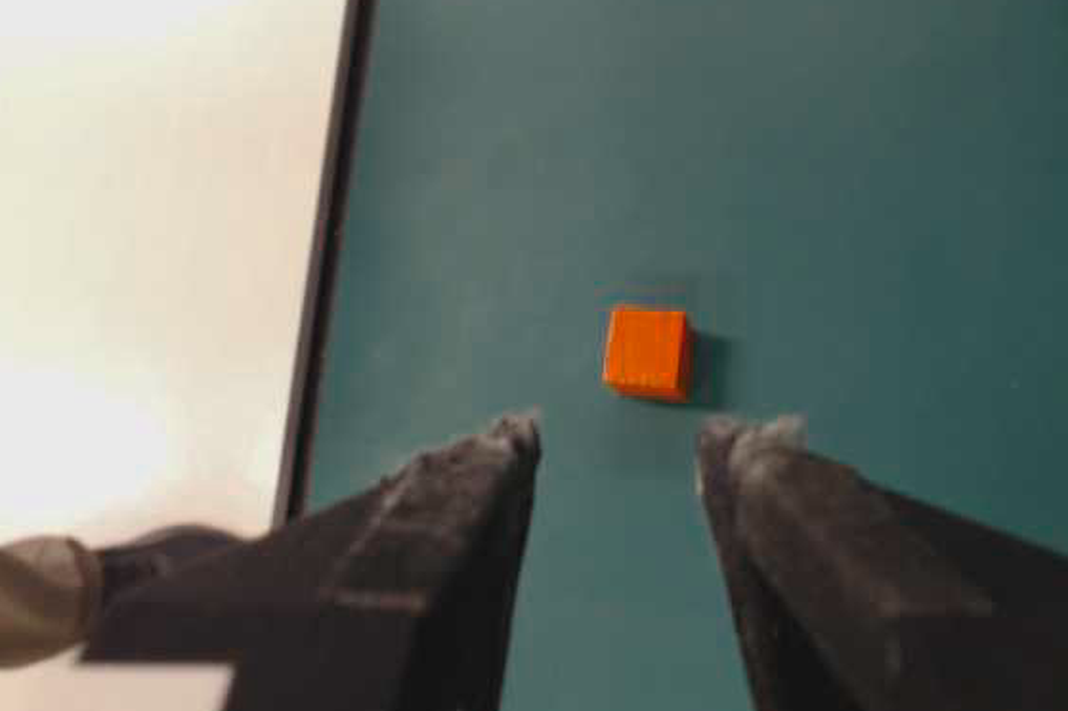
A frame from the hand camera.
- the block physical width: 3 centimetres
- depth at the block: 40 centimetres
